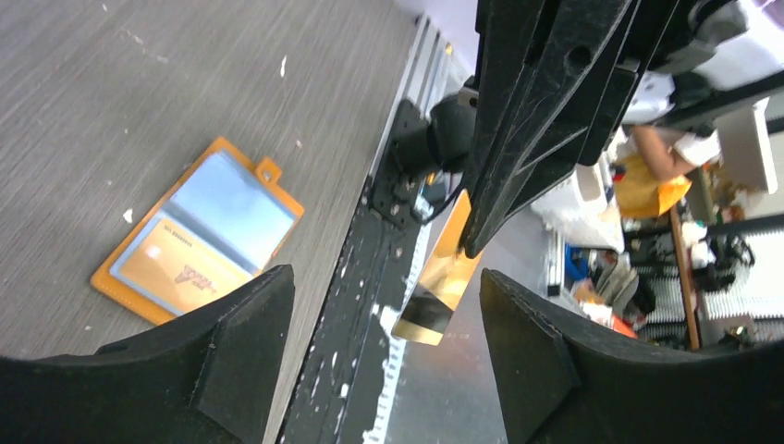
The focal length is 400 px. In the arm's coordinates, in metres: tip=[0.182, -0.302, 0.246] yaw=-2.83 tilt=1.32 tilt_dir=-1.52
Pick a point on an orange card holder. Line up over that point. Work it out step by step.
Orange card holder: at (177, 264)
Spot straight below the gripper: (170, 319)
Gap right in the image ≈ -0.005 m
Gap up in the image ≈ 0.042 m
Image right, in the arm's axes = (cos(yaw), sin(yaw)) = (cos(-2.83), sin(-2.83)) = (-0.952, -0.307)
Image up, in the arm's axes = (-sin(yaw), cos(yaw)) = (0.307, -0.952)
Move = gap right × image right + gap up × image up = -0.005 × (-0.952, -0.307) + 0.042 × (0.307, -0.952) = (0.018, -0.038) m
Goal = tip + move = (0.182, -0.302) + (0.018, -0.038) = (0.200, -0.340) m
Length of the move = √(0.018² + (-0.038)²) = 0.042 m
Lined up already (within 0.02 m)? 0.042 ≥ 0.02, so no
